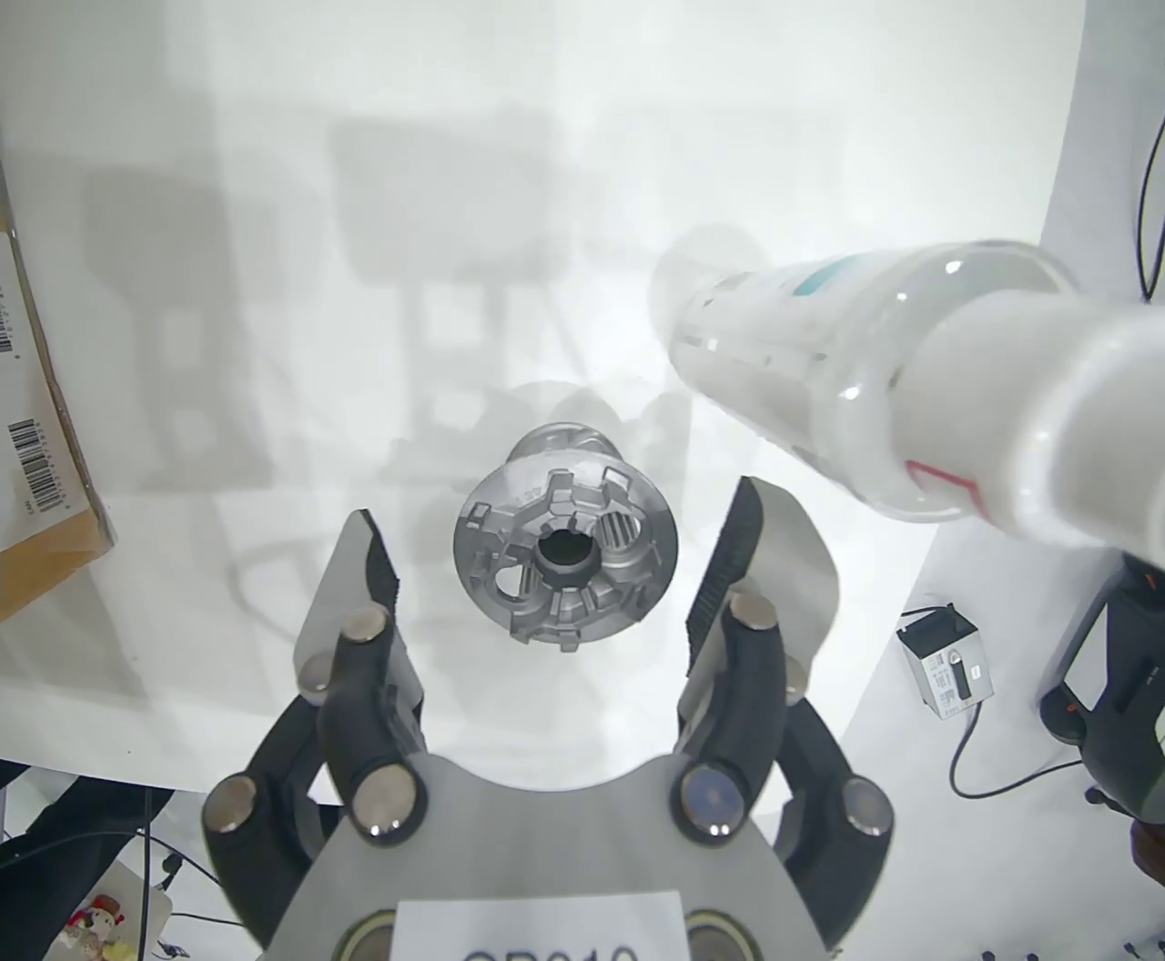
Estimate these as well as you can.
Side to side, the width of the box at (944, 645) is about 14 centimetres.
